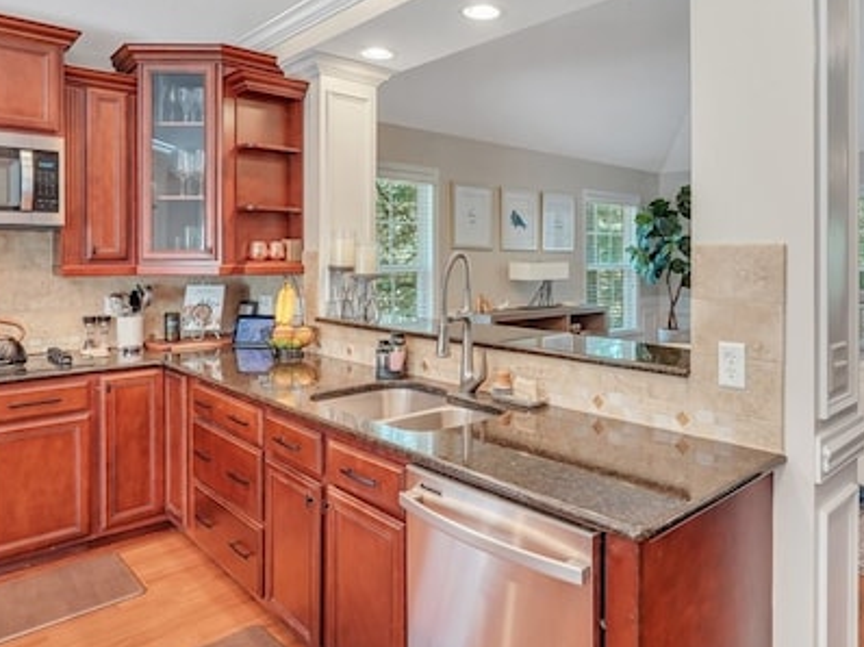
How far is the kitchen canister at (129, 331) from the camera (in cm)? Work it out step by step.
Endpoints: (129, 313), (129, 353)
Real size ≈ 21.1 cm
Size in pixels = 353 - 313 = 40 px
Focal length ≈ 650 px
Distance from the camera = focal length × real size / size in pixels = 650 × 21.1 / 40 = 342.9 cm
